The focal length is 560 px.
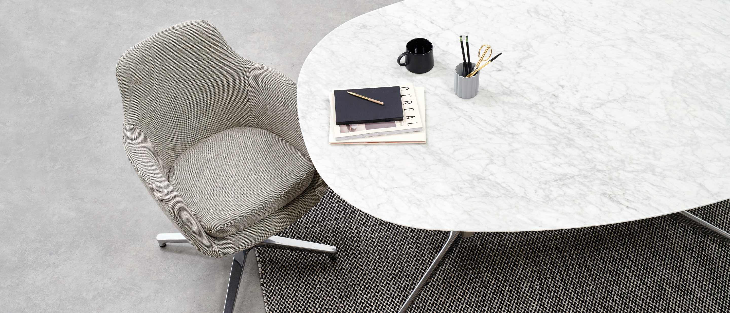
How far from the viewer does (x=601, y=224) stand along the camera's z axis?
4.37 ft

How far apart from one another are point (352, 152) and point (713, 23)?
1273 mm

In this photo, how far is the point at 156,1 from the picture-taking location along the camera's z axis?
336cm

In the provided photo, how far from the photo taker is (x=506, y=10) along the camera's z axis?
1.93 metres

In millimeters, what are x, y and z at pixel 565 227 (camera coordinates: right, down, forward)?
(465, 166, 1296)

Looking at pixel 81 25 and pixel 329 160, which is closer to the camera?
pixel 329 160

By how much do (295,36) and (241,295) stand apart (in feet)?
5.01

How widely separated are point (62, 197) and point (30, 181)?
21 cm

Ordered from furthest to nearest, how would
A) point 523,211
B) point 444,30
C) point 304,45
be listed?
point 304,45 > point 444,30 > point 523,211

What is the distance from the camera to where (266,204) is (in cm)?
175

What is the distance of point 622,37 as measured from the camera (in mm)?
1800

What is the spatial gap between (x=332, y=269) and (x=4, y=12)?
271 centimetres

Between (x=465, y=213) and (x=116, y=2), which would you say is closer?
(x=465, y=213)

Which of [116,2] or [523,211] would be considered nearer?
[523,211]

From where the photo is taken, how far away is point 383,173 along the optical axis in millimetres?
1466

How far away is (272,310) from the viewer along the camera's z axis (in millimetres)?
2014

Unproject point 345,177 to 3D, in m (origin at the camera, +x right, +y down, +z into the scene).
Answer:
(-0.05, 0.05, 1.46)

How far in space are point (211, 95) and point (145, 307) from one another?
0.83m

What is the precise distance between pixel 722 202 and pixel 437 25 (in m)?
1.35

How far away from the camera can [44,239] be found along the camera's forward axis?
229cm

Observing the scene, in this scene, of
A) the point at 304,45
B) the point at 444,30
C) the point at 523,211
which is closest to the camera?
the point at 523,211

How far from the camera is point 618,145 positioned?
149 centimetres

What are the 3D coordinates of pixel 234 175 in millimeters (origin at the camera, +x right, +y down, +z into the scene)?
(-429, 63, 1842)
